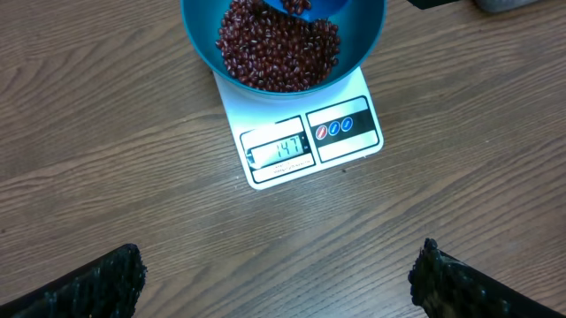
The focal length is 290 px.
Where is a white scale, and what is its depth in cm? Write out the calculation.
Pixel: (302, 133)
Edges: (232, 133), (368, 91)
Size in pixels = √((368 − 232)² + (133 − 91)²) = 142 px
Actual size ≈ 15.1 cm
Depth = focal length × actual size / size in pixels = 290 × 15.1 / 142 = 30.8 cm
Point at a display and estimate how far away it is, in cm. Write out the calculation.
Pixel: (279, 150)
Edges: (254, 159), (301, 144)
Size in pixels = √((301 − 254)² + (159 − 144)²) = 49 px
Actual size ≈ 5.2 cm
Depth = focal length × actual size / size in pixels = 290 × 5.2 / 49 = 30.8 cm
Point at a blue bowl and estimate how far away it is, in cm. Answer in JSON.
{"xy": [360, 18], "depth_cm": 26.9}
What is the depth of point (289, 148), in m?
0.303
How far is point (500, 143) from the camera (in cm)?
32.6
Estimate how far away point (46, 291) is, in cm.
6.3
